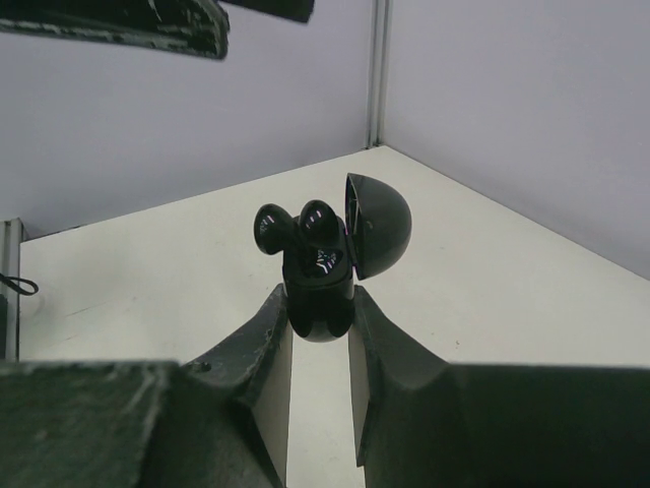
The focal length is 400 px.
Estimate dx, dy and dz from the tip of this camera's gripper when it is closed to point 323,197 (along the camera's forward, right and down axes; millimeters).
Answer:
(543, -4, -103)

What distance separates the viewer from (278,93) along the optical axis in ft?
2.55

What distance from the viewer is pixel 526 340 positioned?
433 millimetres

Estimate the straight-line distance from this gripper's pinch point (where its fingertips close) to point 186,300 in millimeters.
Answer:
381

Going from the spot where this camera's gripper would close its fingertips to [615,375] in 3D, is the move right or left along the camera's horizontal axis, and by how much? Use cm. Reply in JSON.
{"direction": "right", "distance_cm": 2.6}

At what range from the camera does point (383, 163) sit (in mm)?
806

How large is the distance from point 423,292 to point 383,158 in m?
0.41

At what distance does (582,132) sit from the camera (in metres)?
0.55

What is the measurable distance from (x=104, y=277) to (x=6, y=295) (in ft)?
0.37

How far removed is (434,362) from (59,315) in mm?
516

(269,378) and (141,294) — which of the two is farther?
(141,294)

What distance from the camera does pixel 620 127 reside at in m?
0.51

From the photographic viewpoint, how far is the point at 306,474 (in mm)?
321

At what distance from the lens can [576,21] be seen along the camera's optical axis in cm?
51.3

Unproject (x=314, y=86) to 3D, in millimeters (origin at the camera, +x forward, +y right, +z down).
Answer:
(810, -25, -328)

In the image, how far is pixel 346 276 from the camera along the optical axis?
11.1 centimetres

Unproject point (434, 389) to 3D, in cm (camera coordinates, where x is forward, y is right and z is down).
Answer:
(4.2, 1.1, 1.5)

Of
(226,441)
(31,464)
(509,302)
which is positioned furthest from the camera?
(509,302)

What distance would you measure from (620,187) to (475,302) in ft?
0.87

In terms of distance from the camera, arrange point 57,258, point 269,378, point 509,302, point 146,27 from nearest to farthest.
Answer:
point 269,378 < point 146,27 < point 509,302 < point 57,258

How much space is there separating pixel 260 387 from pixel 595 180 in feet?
2.08

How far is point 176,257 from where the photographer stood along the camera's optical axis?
0.56 metres

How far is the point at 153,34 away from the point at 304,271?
3.35 inches

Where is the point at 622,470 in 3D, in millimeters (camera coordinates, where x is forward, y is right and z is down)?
(29, 22, 17)

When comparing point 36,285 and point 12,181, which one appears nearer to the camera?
point 36,285

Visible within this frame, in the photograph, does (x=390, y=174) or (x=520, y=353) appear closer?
(x=520, y=353)

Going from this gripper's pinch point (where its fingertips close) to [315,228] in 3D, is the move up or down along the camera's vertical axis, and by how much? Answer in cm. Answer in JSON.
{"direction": "up", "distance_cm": 2.3}
